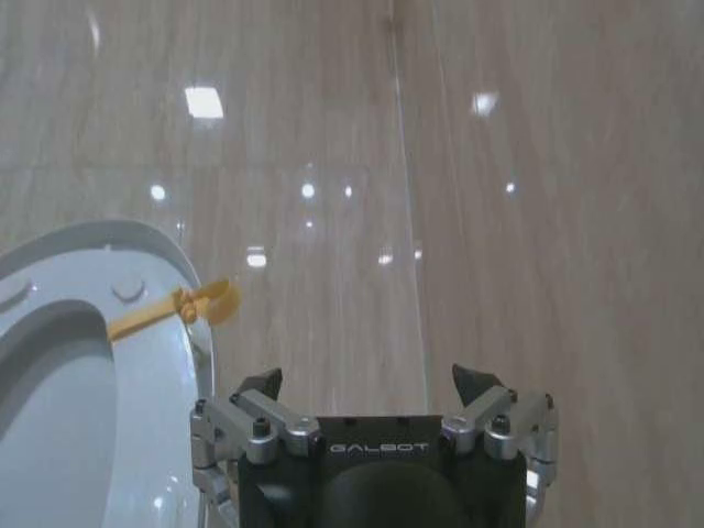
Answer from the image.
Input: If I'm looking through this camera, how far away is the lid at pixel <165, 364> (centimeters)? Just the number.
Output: 35.0
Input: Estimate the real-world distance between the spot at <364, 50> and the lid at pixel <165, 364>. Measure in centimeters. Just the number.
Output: 70.6
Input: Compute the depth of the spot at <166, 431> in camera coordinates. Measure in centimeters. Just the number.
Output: 32.1
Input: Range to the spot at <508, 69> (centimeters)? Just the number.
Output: 34.7
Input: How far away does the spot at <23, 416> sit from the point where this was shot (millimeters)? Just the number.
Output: 377
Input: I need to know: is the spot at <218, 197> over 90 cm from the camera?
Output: No
